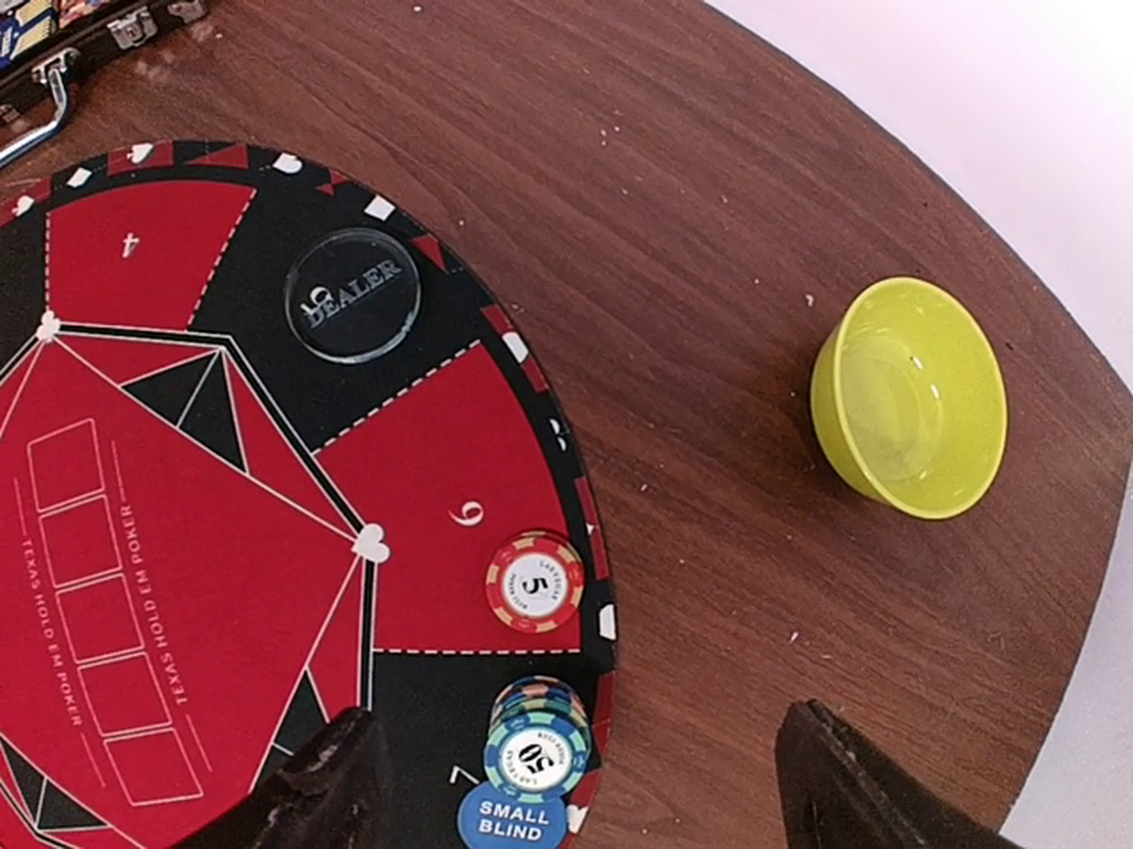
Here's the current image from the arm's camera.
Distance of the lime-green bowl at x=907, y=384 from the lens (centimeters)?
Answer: 28.6 cm
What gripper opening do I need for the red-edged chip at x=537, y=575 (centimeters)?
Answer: 4.0 cm
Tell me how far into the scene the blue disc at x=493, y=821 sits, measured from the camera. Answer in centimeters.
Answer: 22.2 cm
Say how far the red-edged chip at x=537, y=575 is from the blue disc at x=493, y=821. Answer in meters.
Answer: 0.116 m
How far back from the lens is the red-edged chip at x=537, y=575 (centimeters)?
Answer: 24.3 cm
